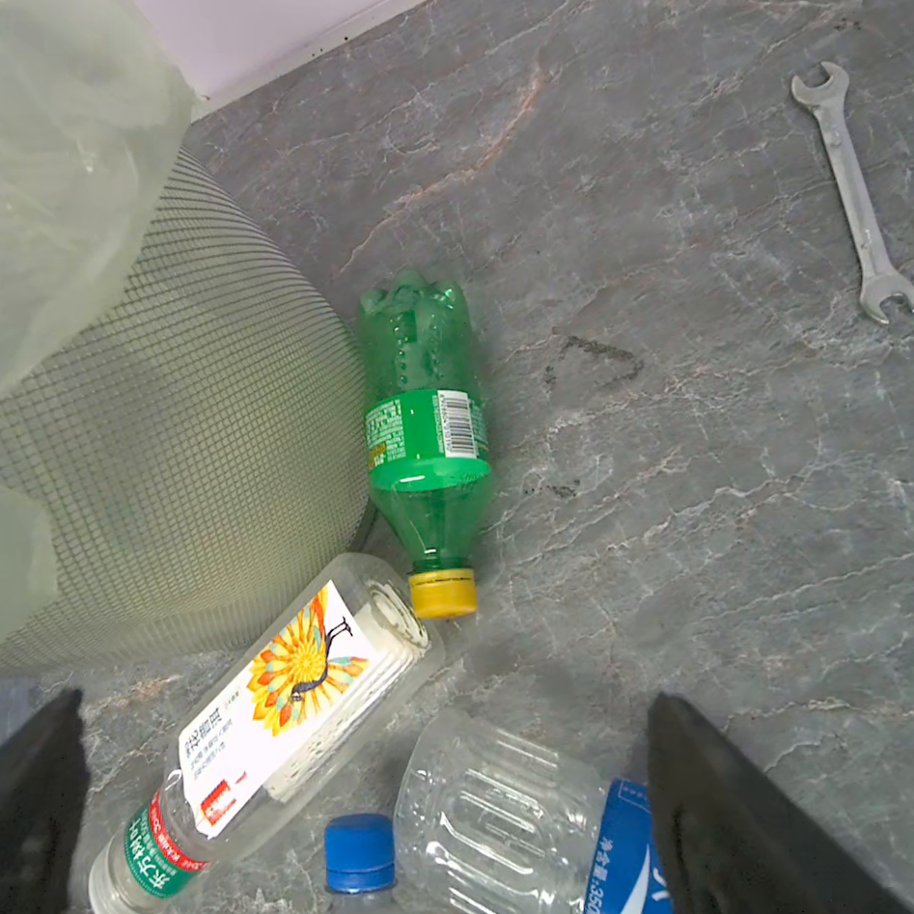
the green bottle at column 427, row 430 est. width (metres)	0.058
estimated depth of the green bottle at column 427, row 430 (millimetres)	308
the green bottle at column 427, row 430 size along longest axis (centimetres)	16.6
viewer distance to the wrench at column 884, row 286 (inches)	11.5
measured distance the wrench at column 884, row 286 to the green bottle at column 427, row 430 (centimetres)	21.4
